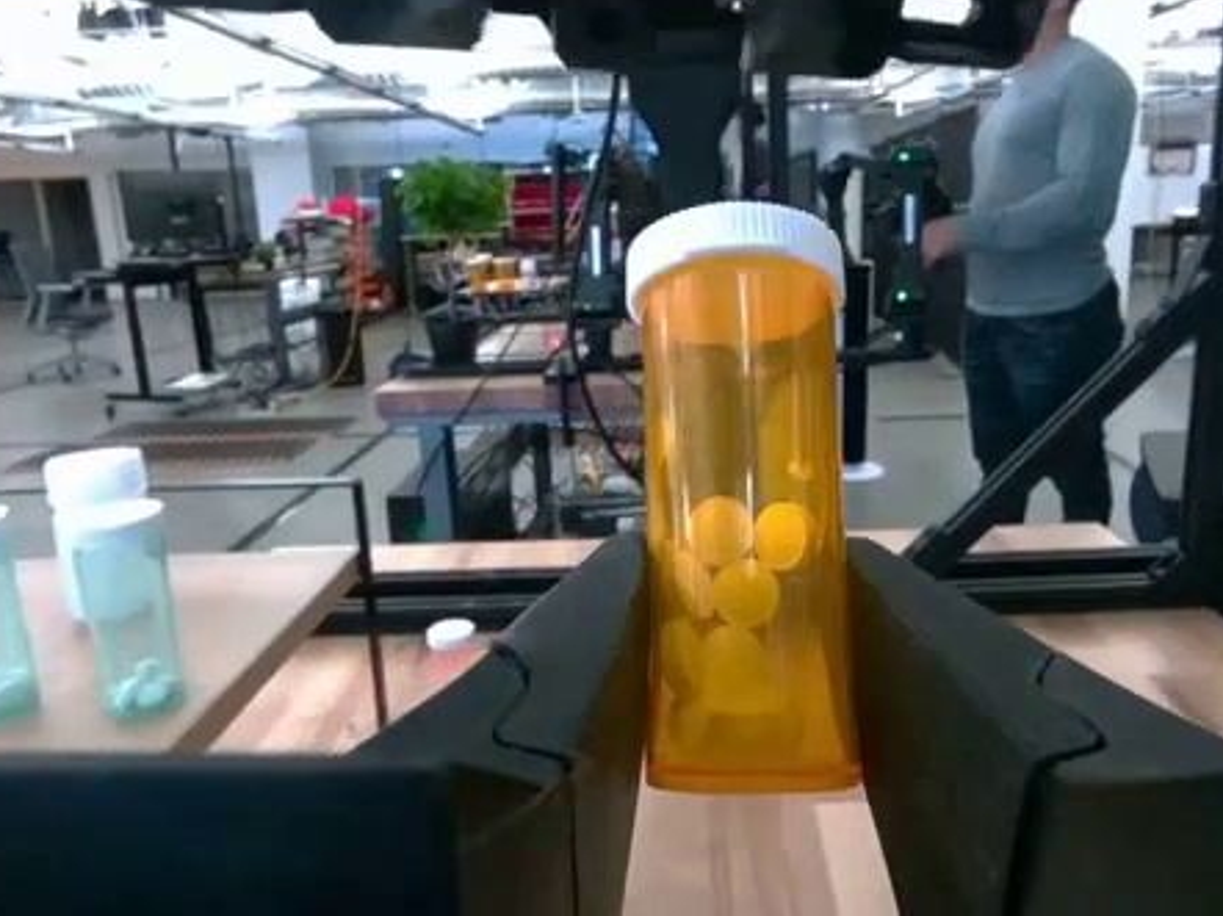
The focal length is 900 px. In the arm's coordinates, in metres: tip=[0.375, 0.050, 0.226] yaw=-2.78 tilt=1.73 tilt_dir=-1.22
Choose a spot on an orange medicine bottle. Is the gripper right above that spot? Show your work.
Orange medicine bottle: pixel (745, 516)
Where the gripper would land: (758, 581)
Error right in the picture ≈ -0.002 m
Error up in the picture ≈ -0.011 m (as if seen from straight overhead; perspective puts the point's pixel above the landing spot)
Picture right, in the arm's axes = (cos(yaw), sin(yaw)) = (cos(-2.78), sin(-2.78)) = (-0.935, -0.354)
Picture up, in the arm's axes = (-sin(yaw), cos(yaw)) = (0.354, -0.935)
Move = error right * picture right + error up * picture up = -0.002 * (-0.935, -0.354) + (-0.011) * (0.354, -0.935) = (-0.002, 0.011) m
New position = tip + move = (0.375, 0.050) + (-0.002, 0.011) = (0.373, 0.061) m
Length of the move = sqrt((-0.002)^2 + 0.011^2) = 0.011 m
Lined up (within 0.02 m)? 0.011 < 0.02, so yes
